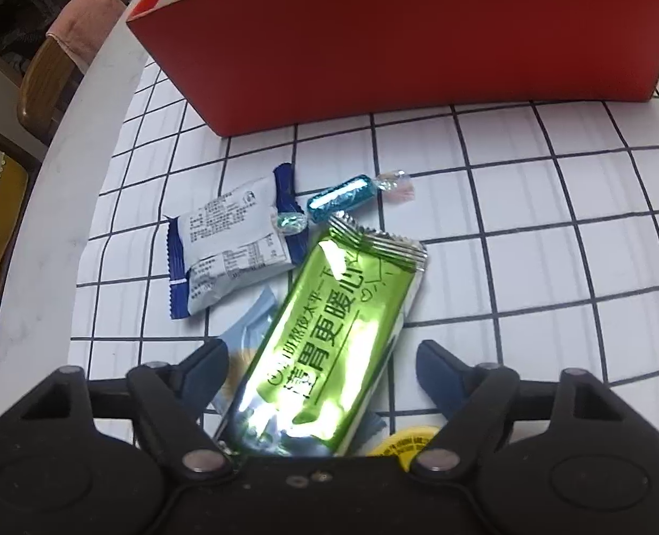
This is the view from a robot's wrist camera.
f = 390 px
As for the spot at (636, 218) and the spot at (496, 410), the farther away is the spot at (636, 218).
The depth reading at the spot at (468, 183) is eighteen centimetres.
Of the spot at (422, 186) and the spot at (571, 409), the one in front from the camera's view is the spot at (571, 409).
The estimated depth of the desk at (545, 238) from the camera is sixteen centimetres.
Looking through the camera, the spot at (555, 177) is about seventeen centimetres away.
